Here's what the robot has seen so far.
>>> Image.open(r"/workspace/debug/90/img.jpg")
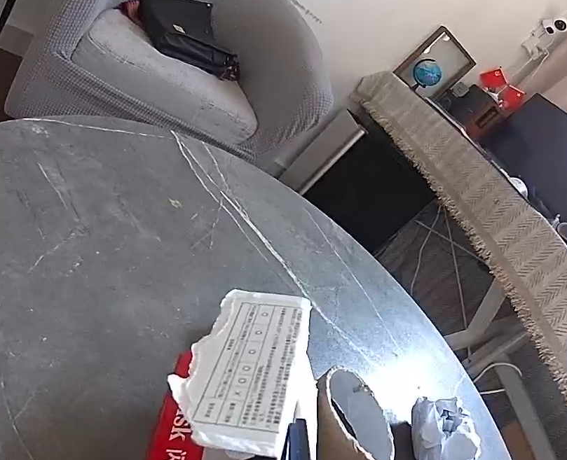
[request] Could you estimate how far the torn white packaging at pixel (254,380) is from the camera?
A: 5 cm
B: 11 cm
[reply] B
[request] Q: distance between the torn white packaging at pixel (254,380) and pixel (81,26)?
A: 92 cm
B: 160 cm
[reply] A
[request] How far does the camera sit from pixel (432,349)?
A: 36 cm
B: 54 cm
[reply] A
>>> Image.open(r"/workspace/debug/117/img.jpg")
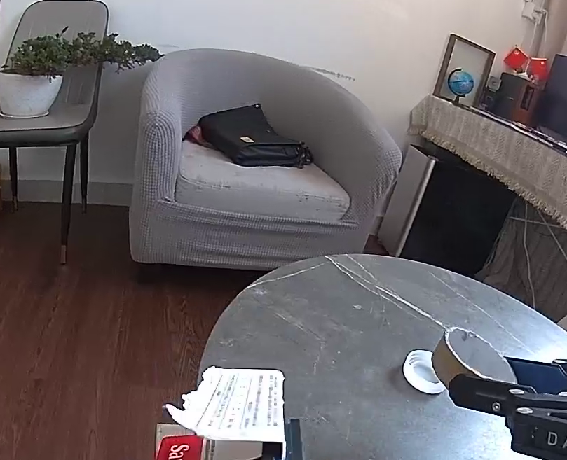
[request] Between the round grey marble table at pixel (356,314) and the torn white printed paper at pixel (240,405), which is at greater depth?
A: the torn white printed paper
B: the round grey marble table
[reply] B
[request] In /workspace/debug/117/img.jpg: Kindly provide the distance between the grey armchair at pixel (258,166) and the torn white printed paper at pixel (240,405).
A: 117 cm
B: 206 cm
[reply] A
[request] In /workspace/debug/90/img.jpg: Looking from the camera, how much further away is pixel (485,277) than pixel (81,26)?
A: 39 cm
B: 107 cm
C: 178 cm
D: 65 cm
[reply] D
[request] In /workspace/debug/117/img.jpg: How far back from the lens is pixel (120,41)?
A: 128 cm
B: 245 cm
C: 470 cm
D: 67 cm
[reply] A
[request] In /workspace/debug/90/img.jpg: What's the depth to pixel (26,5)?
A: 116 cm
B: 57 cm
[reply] A
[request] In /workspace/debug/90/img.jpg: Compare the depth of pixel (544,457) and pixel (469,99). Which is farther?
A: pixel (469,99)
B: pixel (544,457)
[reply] A
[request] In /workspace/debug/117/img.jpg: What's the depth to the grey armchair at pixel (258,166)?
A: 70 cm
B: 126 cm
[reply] B
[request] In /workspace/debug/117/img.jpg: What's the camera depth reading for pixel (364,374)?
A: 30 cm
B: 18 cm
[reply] A
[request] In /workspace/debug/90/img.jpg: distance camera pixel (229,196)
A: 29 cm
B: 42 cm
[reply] A
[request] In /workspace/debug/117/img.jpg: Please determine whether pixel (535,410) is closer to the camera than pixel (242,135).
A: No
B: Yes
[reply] B
